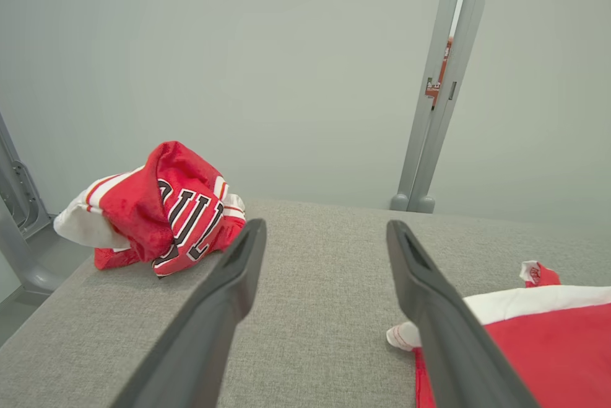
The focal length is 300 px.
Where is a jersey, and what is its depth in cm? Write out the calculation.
Location: (162, 208)
Edge pixels: (124, 173), (179, 270)
Span in pixels = √((179 − 124)² + (270 − 173)²) = 112 px
Actual span ≈ 9.8 cm
Depth = focal length × actual span / span in pixels = 300 × 9.8 / 112 = 26.2 cm
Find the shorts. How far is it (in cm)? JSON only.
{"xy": [589, 347], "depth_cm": 20.0}
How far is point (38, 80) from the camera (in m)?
0.650
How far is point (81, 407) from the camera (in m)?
0.191
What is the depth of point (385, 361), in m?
0.226
